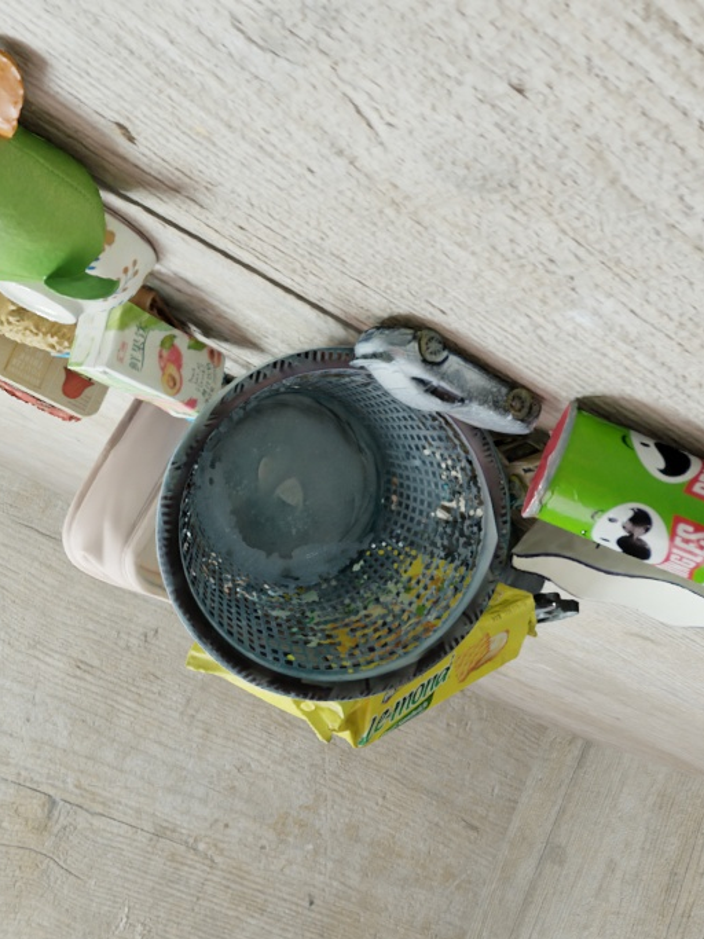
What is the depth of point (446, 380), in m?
0.724
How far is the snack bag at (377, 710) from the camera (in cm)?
95.7
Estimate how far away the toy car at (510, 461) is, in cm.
83.4
